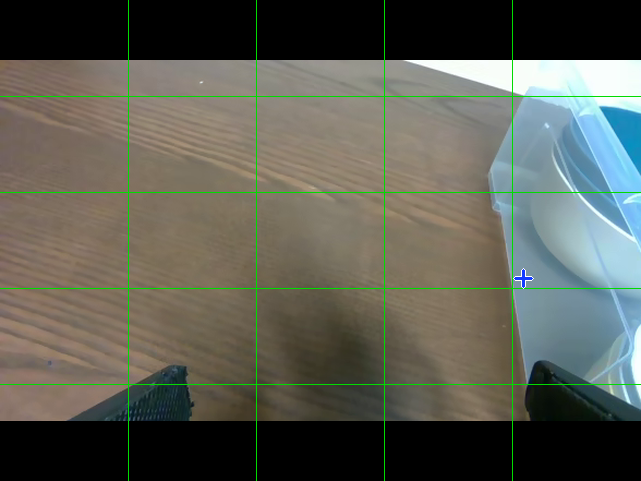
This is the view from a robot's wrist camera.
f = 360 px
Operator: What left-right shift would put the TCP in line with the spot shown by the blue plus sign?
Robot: right: 0.146 m
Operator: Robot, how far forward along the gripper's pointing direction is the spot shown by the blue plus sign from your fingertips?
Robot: 0.187 m
